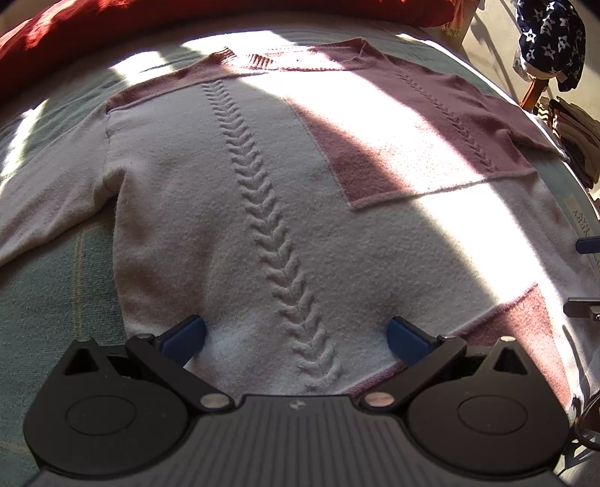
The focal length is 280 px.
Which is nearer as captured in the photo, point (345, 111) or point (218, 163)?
point (218, 163)

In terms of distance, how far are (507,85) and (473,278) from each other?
1.684m

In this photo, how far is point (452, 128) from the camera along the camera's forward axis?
242 millimetres

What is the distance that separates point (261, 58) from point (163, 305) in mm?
284

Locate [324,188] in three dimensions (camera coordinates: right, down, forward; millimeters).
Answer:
(18, -42, 178)

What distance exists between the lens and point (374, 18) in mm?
493

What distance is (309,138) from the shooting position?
0.200m

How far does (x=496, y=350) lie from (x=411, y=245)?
0.331 ft

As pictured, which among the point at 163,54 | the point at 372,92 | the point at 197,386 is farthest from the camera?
the point at 163,54

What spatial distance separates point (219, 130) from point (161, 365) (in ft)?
0.596

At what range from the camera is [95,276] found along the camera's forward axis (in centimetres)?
14.0

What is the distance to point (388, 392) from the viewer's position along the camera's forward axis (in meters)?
0.062

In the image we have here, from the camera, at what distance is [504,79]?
3.355ft

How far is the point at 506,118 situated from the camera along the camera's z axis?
1.035ft

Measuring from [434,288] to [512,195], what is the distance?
0.536 feet

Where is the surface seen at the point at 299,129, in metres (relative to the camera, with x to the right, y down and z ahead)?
(0.002, -0.097, 0.206)

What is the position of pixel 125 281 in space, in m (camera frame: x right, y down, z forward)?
(-0.096, 0.016, 0.135)

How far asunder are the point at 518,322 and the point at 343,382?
14.0cm

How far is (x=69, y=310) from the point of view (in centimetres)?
12.8

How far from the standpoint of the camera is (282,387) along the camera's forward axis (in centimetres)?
12.4

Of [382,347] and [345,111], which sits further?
[345,111]

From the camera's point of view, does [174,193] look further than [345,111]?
No

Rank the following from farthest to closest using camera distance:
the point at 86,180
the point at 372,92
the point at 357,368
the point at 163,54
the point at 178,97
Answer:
1. the point at 163,54
2. the point at 372,92
3. the point at 178,97
4. the point at 86,180
5. the point at 357,368
